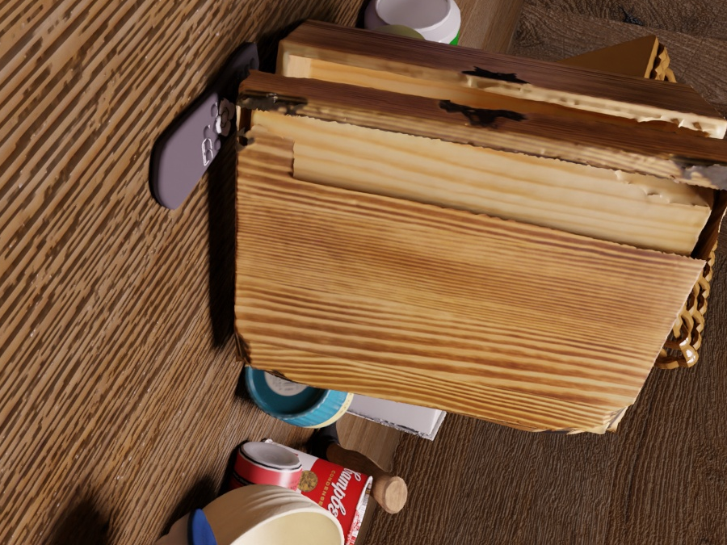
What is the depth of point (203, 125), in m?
0.42
